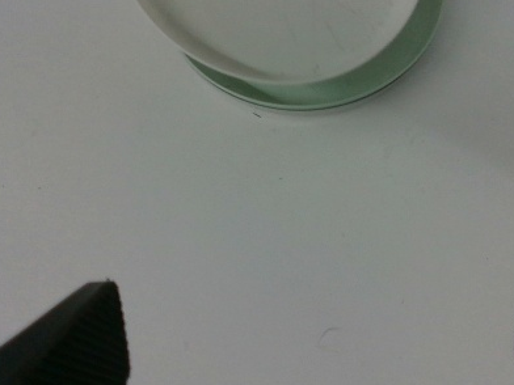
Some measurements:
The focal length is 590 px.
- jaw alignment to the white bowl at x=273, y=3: 3cm left, 4cm up.
